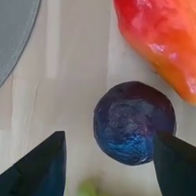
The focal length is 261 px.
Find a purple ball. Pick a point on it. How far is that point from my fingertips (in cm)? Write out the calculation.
Where the fingertips would meet: pixel (106, 146), depth ≈ 10.9 cm
Purple ball: pixel (134, 121), depth ≈ 18.5 cm
Ahead = object depth − fingertip depth = 18.5 − 10.9 = 7.6 cm
Right of the fingertips ≈ 2.7 cm
Down from the fingertips ≈ -0.5 cm
Total distance = √(ahead² + right² + down²) = √(7.6² + 2.7² + (-0.5)²) = 8.1 cm
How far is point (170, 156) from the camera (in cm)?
8.6
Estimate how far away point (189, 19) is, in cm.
16.9
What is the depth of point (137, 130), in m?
0.185
